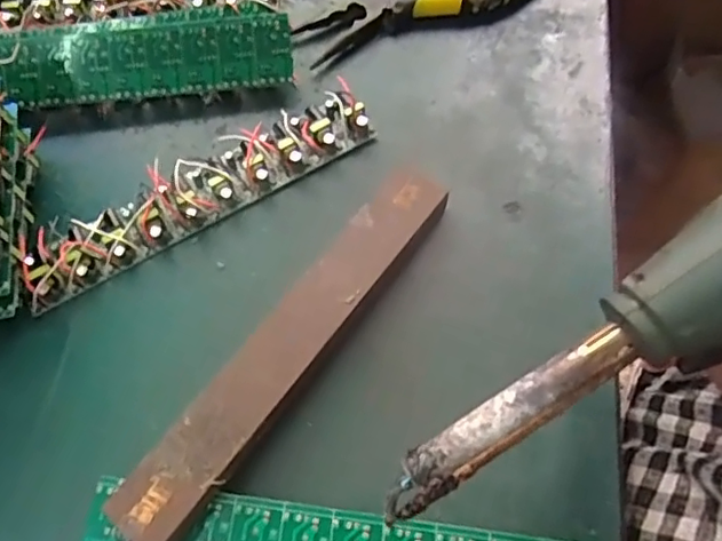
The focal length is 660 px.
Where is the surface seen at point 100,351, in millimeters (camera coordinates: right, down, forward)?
(-130, 40, 322)

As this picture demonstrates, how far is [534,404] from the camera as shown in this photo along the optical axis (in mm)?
223

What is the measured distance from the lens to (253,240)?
340 mm

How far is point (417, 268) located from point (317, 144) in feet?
0.28

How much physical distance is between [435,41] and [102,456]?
29.0cm

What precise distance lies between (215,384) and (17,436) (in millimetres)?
108

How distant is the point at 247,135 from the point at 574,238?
0.17 meters

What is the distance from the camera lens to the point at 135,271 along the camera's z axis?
0.33 m

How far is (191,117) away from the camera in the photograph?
374 mm

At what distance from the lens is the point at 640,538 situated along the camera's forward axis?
30.5 cm

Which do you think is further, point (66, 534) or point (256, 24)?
point (256, 24)

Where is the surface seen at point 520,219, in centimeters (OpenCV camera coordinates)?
(8.0, -2.7, 34.4)

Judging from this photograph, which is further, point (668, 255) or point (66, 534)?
point (66, 534)

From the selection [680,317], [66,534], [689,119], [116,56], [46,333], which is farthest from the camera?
[689,119]

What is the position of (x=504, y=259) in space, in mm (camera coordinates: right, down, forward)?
(70, -6, 338)

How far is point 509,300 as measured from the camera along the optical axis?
0.33 m

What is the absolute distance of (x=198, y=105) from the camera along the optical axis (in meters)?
0.38

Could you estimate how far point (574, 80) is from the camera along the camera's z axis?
37.3cm

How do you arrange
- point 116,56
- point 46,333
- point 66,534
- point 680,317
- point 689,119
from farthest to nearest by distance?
point 689,119
point 116,56
point 46,333
point 66,534
point 680,317

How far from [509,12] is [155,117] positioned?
21.6 centimetres

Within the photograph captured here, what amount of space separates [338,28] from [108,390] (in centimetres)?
24.3

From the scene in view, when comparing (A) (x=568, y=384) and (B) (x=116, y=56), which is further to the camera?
(B) (x=116, y=56)

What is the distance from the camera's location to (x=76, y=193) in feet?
1.16
